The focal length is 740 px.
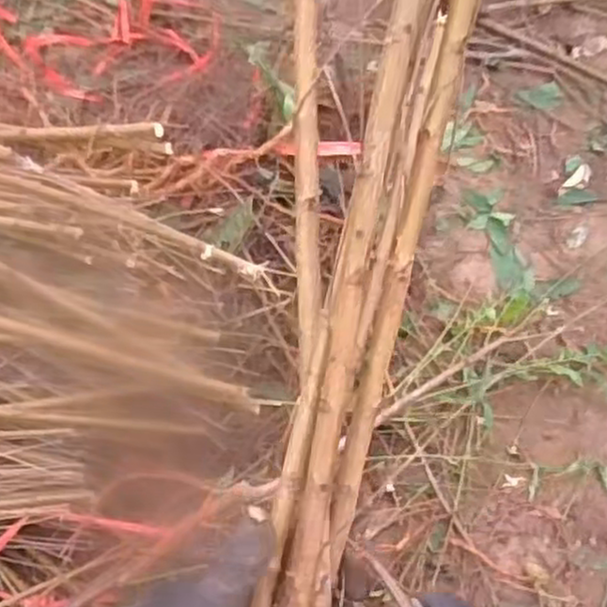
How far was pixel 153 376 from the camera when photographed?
2.505 ft

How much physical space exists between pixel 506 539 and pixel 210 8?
92.5 cm

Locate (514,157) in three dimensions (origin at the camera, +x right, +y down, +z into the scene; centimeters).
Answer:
(30.7, -19.8, 115.7)

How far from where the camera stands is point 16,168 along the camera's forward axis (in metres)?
0.842

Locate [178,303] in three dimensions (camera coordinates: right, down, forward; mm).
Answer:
(-136, 8, 809)

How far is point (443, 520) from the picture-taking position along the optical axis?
2.675 ft

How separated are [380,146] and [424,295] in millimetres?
618

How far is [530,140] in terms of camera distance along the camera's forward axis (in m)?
1.172

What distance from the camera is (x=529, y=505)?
84.6cm

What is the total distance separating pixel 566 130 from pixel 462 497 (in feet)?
2.028

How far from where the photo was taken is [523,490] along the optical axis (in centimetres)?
85.4

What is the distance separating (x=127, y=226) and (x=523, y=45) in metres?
0.756

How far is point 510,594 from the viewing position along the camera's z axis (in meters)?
0.781

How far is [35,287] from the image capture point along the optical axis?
2.523ft

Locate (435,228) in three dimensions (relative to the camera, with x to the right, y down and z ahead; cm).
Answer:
(18.3, -9.1, 107.9)

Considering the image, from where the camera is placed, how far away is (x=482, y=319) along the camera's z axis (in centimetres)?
97.1
